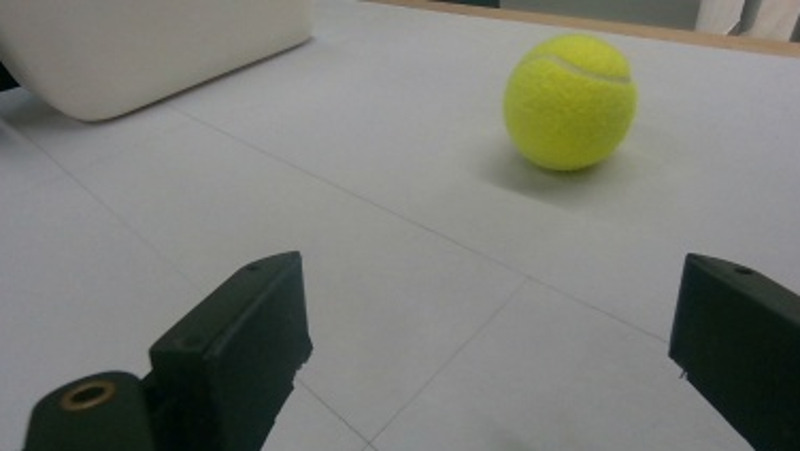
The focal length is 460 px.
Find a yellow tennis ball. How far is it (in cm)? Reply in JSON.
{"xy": [571, 96], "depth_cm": 21.1}
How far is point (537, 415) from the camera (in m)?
0.150
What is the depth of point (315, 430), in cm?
15.3
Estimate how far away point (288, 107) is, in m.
0.358
